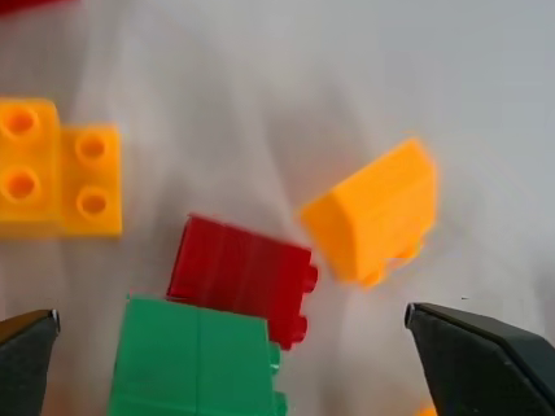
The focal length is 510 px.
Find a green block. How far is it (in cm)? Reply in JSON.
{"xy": [196, 368], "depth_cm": 10.7}
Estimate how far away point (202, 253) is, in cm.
12.6
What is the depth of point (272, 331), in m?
0.127
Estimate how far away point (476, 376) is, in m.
0.080
